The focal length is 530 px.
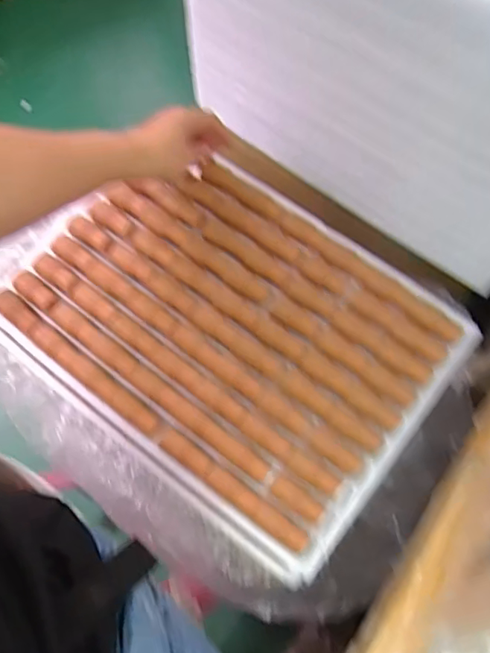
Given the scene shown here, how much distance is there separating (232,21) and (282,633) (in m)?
0.92

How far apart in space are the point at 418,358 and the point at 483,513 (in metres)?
0.26

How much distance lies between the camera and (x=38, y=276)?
0.59 metres

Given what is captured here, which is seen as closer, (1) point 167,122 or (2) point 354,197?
(1) point 167,122

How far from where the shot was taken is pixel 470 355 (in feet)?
1.81

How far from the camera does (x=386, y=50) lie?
1.585 feet

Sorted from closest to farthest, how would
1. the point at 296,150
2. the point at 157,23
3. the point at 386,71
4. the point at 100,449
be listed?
the point at 386,71 → the point at 100,449 → the point at 296,150 → the point at 157,23

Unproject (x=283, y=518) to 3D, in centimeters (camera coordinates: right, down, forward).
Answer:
(3.6, 18.3, 50.1)

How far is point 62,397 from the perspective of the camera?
0.59 metres

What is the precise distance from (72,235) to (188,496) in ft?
1.05

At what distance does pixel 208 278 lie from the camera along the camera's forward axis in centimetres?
58.9

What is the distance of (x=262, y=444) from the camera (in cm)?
52.0

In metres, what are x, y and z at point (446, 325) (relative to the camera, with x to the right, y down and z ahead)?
(0.211, 0.000, 0.564)

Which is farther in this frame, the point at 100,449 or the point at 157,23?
the point at 157,23

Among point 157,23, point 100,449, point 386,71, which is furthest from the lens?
point 157,23

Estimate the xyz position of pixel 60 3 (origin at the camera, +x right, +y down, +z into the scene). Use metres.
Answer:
(-0.468, -0.816, 1.379)

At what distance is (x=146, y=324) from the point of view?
1.845 ft

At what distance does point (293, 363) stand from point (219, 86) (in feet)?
1.20

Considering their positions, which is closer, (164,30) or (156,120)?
(156,120)

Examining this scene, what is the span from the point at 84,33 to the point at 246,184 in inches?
41.52

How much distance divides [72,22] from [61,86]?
15.6cm

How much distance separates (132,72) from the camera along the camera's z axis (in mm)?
1404

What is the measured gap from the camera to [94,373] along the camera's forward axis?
559 mm
